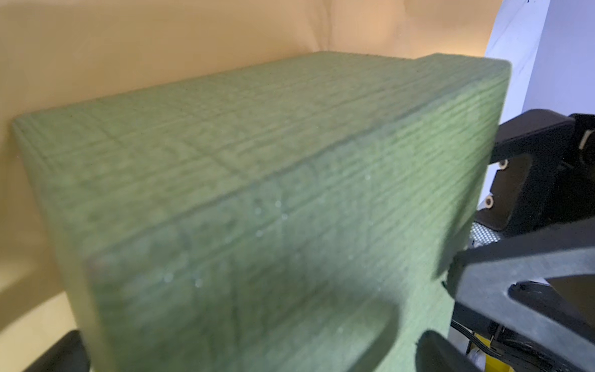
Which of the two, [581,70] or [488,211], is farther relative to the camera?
[581,70]

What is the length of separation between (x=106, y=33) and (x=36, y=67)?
0.020 m

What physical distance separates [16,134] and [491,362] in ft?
1.545

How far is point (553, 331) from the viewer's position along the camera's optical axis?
0.394 feet

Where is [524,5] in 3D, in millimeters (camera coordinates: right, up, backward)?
(255, 194, -406)

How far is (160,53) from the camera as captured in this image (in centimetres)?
10.2

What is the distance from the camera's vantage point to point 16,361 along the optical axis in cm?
9.9

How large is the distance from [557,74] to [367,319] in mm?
623

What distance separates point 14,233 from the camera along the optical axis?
8.7cm

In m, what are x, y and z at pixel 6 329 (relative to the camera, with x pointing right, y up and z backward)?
(-0.086, -0.040, -0.094)

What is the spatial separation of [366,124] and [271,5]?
8.0 cm

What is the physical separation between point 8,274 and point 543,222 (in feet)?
0.724

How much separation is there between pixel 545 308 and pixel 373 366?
0.057 metres

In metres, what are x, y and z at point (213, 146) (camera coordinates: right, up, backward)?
(-0.018, 0.008, -0.067)

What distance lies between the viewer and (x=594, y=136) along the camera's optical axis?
156mm

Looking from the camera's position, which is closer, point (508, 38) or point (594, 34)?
point (508, 38)

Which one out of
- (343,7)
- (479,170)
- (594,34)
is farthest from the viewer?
(594,34)

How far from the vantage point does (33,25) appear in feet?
0.247

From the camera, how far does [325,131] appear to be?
0.073 m

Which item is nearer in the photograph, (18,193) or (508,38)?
(18,193)

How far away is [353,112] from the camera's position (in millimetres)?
84

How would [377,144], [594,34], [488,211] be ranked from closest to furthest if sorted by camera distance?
[377,144] < [488,211] < [594,34]

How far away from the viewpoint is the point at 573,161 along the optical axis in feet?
0.566
